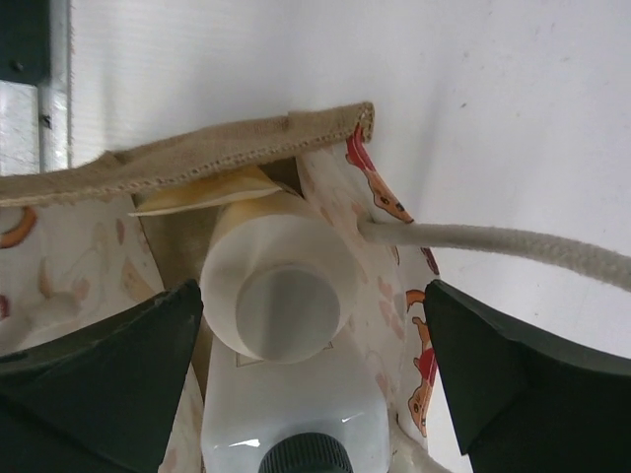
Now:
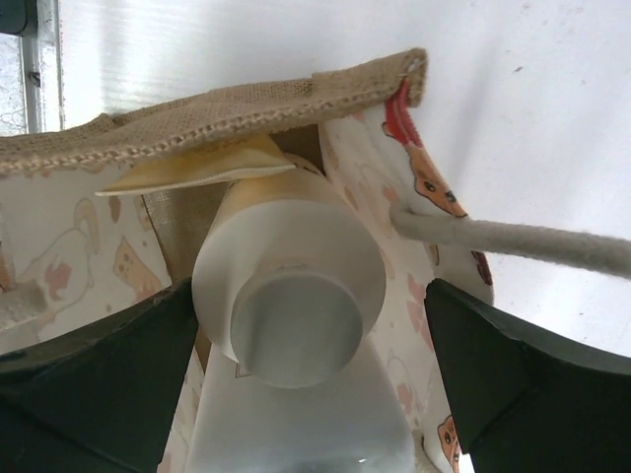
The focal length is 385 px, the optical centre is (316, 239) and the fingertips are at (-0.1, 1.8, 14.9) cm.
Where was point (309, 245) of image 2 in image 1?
[295, 249]
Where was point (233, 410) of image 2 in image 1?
[236, 390]
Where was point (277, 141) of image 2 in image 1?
[264, 170]
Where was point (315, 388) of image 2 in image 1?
[305, 364]
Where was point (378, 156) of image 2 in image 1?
[345, 179]
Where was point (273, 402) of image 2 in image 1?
[270, 380]
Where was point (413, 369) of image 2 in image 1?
[387, 358]
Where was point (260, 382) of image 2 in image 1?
[259, 364]
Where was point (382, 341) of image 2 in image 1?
[359, 338]
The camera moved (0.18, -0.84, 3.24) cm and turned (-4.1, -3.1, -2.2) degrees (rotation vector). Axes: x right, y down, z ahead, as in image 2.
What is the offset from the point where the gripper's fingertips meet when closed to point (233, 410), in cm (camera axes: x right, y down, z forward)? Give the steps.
In image 1: (236, 390)
Lens distortion: small
Without the rotation = (236, 390) rotated by (4.1, 3.1, 2.2) degrees = (254, 355)
Parallax in y = 355 - 410 = -55 px
Pixels from centre = 355 - 239 = 116 px
Depth = (focal length * move down - pixels from centre * move ahead) / parallax = (385 * (-0.84) - 116 * 3.24) / (-55) = (-323.4 - 375.84) / (-55) = -699.24 / (-55) = 12.7 cm
Right of the camera = (x - centre x) * depth / focal length = (233 - 316) * 12.7 / 385 = -2.7 cm
Down from the camera = (y - centre y) * depth / focal length = (410 - 239) * 12.7 / 385 = 5.6 cm
From the fingertips = (right, down, depth) - fingertips = (-2.7, 5.6, 12.7) - (-0.1, 1.8, 14.9) = (-2.6, 3.8, -2.2) cm
If I closed now, would that point be between the fingertips? maybe
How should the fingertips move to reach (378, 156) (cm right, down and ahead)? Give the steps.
In image 1: (345, 179)
Lens distortion: small
Without the rotation = (345, 179) rotated by (4.1, 3.1, 2.2) degrees = (369, 152)
Parallax in x = 369 - 378 = -9 px, too small to triangulate
Depth ~ 13.1 cm
Right of the camera = (x - centre x) * depth / focal length = (378 - 316) * 13.1 / 385 = 2.1 cm
Down from the camera = (y - centre y) * depth / focal length = (156 - 239) * 13.1 / 385 = -2.8 cm
From the fingertips = (right, down, depth) - fingertips = (2.1, -2.8, 13.1) - (-0.1, 1.8, 14.9) = (2.2, -4.6, -1.8) cm
If I closed now, would that point be between the fingertips? no
